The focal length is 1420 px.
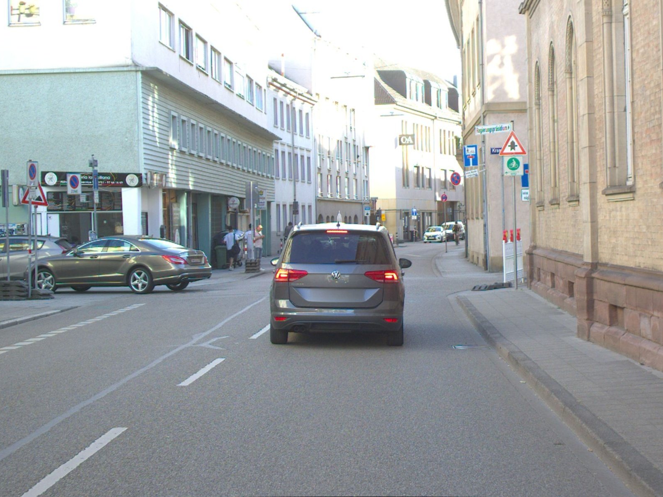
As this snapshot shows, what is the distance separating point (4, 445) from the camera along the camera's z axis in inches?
395

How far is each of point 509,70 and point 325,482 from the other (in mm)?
34394

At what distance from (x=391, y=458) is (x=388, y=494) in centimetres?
132

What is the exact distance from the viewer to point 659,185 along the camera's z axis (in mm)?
14329

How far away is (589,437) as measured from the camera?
34.6 ft

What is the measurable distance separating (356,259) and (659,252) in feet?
15.1

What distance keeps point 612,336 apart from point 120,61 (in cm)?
2881

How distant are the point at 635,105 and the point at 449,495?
8.99 metres

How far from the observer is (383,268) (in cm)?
1786

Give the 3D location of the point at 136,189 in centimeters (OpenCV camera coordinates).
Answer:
(-583, -177, 4253)

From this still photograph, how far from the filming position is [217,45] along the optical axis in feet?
187

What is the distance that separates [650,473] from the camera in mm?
8502

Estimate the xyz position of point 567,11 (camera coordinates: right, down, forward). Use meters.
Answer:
(4.07, -4.06, 24.39)

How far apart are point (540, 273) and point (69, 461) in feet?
69.9

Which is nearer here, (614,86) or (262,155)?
(614,86)

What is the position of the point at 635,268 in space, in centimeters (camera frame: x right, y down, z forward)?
(336, 22, 1564)

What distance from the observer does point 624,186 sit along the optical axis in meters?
16.2

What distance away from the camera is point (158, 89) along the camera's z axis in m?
43.0

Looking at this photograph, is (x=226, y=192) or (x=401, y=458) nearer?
(x=401, y=458)

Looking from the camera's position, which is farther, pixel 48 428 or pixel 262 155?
pixel 262 155

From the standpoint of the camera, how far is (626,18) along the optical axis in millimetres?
16173

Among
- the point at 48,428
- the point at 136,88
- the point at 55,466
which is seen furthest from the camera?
the point at 136,88

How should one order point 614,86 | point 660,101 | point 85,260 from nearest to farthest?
point 660,101, point 614,86, point 85,260
